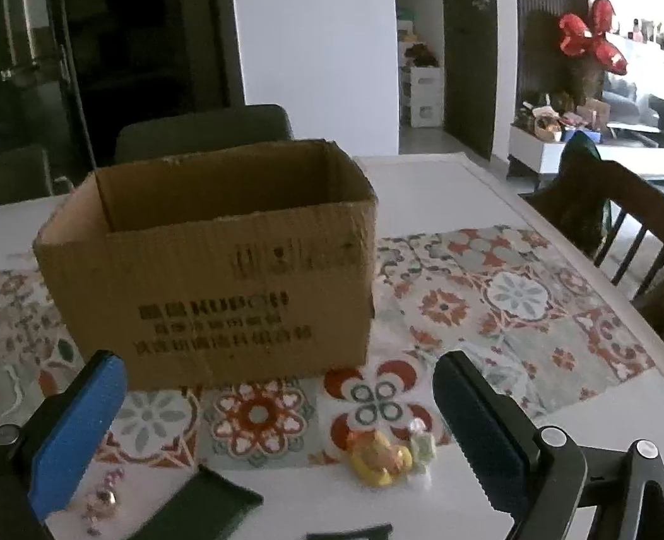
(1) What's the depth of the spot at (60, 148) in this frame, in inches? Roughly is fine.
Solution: around 54 inches
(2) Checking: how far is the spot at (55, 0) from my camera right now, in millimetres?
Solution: around 983 millimetres
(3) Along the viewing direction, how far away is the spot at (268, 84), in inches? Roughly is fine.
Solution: around 51 inches
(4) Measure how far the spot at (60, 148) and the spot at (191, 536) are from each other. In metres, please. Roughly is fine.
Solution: around 1.78 metres
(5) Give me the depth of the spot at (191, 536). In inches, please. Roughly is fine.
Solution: around 7 inches
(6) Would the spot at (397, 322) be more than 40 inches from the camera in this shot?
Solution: no
